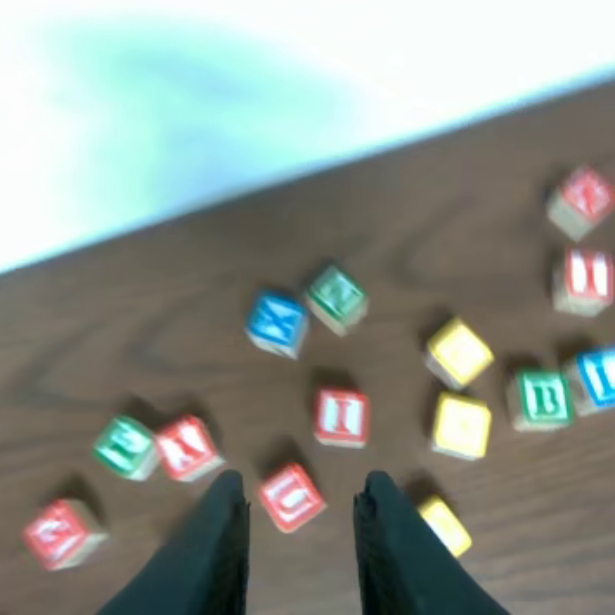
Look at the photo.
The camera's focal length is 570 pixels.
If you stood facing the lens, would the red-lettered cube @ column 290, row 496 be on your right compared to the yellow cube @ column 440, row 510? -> yes
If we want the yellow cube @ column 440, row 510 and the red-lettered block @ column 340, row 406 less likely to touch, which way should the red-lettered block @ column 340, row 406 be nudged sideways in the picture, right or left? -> left
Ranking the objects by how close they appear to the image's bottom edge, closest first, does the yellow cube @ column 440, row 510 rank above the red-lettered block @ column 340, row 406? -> yes
